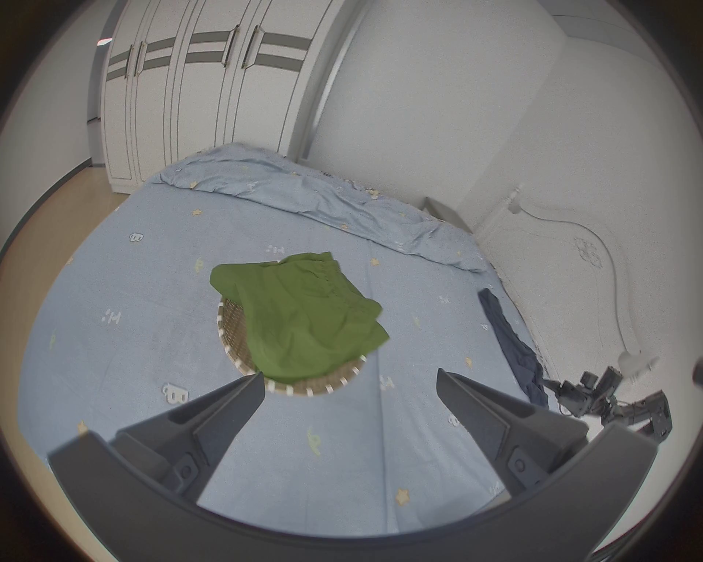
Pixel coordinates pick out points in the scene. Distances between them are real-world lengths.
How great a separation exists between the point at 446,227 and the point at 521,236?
1.990 ft

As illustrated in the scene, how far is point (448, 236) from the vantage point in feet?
3.06

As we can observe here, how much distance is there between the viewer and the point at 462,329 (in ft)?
1.99

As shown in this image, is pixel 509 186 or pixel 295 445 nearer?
pixel 295 445

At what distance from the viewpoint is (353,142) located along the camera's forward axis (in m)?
1.30

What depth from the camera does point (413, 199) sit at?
5.505ft

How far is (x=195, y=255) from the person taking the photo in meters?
0.39

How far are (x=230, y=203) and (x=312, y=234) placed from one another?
0.31 m

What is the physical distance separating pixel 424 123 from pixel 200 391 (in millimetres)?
1903

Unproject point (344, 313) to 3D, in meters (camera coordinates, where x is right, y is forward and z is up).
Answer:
(-0.013, 0.351, -0.059)

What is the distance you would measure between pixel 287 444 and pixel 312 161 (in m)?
1.73

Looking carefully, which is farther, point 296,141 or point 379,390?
point 296,141

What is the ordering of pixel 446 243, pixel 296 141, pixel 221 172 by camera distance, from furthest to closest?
pixel 296 141 > pixel 446 243 > pixel 221 172

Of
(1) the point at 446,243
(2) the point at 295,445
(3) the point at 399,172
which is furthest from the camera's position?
(3) the point at 399,172

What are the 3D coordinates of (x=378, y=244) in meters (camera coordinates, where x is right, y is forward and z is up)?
(0.105, 0.728, 0.142)

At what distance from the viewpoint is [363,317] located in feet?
1.11

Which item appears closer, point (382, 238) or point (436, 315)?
point (436, 315)

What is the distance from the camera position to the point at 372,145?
4.330 ft

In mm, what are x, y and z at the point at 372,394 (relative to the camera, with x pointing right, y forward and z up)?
(42, 353, -232)

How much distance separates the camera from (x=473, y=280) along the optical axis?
89.6cm

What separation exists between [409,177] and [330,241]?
1327mm

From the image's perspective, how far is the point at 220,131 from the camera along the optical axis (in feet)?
2.48

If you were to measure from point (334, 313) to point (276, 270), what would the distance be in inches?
5.63
